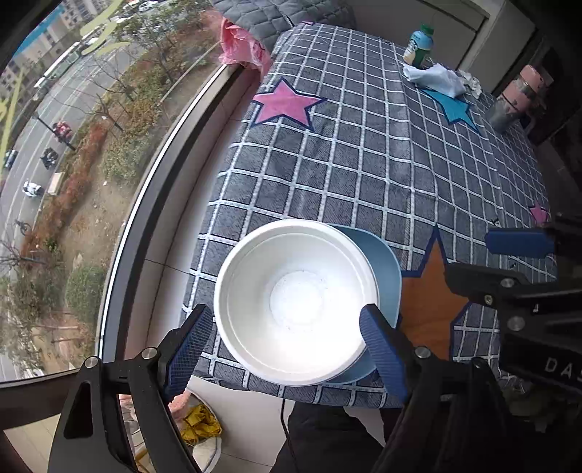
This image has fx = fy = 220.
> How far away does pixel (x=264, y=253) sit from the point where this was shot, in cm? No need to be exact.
18 cm
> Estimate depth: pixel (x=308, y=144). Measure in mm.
253 mm
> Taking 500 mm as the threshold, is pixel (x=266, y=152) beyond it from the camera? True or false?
false
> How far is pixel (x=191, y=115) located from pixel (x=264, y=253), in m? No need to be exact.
0.79 m
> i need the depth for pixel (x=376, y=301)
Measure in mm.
137 mm
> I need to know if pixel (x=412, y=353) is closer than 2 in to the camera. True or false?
false
